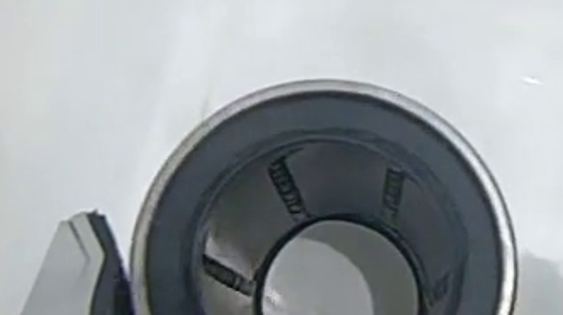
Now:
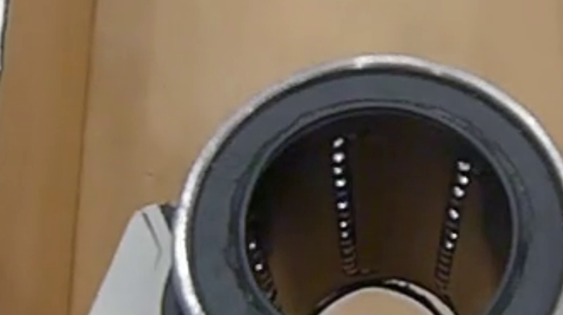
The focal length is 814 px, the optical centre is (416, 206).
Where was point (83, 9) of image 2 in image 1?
out of view
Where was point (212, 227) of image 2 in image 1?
moved
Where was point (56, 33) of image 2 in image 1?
out of view
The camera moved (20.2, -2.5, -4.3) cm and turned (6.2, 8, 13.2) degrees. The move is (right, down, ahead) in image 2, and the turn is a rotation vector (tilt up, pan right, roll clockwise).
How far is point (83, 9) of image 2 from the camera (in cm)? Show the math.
In image 1: out of view, so can't triangulate
Depth by eye ~ 25.1 cm
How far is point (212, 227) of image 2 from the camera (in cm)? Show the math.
In image 1: it moved, so can't triangulate
Depth by eye ~ 10.7 cm
